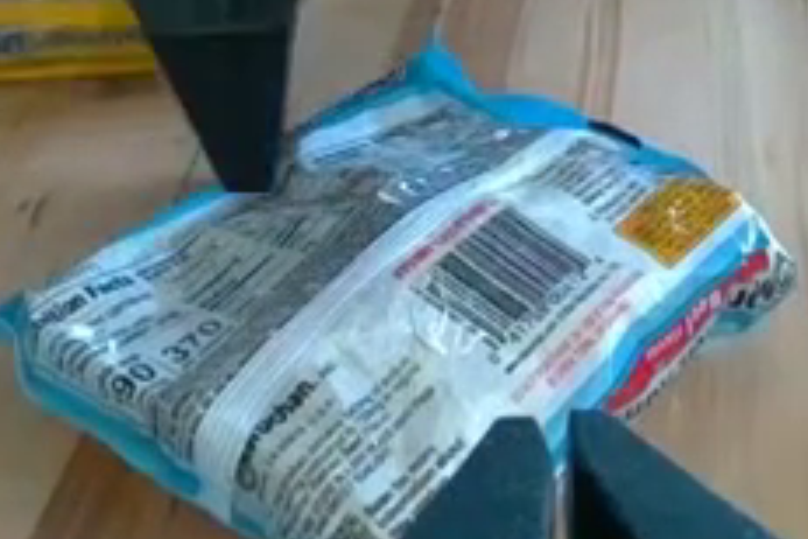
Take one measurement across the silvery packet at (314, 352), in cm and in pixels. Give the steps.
Real size ≈ 12.6 cm
Edge pixels: (136, 470), (639, 139)
Size in the image = √((639 - 136)² + (470 - 139)²) = 602 px
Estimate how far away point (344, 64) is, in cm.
33.6
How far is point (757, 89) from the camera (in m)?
0.347
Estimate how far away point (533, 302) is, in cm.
21.1
